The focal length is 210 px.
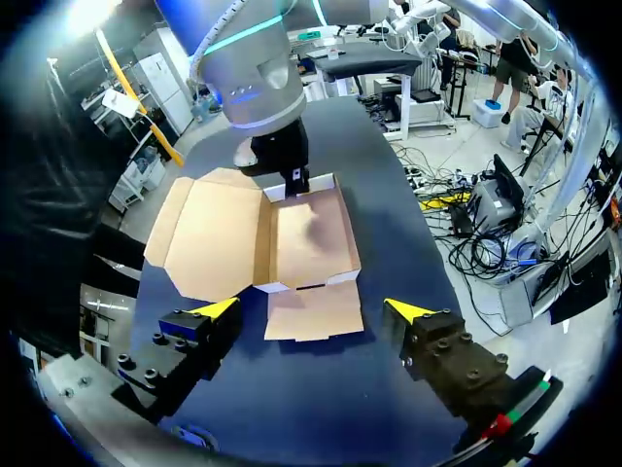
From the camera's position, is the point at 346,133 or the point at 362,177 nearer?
the point at 362,177

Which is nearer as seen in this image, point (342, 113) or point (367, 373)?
point (367, 373)

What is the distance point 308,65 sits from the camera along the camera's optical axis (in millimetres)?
3135

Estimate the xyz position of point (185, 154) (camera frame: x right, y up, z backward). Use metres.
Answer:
(-1.898, 1.106, -2.492)

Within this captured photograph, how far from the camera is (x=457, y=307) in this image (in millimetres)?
226

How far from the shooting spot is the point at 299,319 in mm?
271

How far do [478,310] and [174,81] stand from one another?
5392mm

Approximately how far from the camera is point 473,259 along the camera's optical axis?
808mm

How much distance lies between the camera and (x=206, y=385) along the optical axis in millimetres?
235

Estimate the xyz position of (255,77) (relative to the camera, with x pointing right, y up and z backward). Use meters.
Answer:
(-0.051, 0.133, -0.140)

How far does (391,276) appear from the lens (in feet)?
0.917

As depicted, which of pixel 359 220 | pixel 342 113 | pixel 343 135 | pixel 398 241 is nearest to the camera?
pixel 398 241

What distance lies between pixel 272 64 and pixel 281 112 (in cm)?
5.4

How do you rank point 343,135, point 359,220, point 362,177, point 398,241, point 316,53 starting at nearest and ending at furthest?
point 398,241, point 359,220, point 362,177, point 343,135, point 316,53

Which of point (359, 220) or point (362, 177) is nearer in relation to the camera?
point (359, 220)

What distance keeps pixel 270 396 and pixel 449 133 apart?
219.4 cm

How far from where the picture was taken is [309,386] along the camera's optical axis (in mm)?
219

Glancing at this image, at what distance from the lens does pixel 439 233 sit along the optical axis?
37.74 inches

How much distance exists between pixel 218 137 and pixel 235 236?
566mm

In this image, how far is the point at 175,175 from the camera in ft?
7.311

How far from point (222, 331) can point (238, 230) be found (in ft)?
0.841

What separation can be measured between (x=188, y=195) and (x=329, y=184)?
264mm

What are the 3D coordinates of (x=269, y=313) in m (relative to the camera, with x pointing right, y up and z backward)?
(-0.065, -0.128, -0.286)
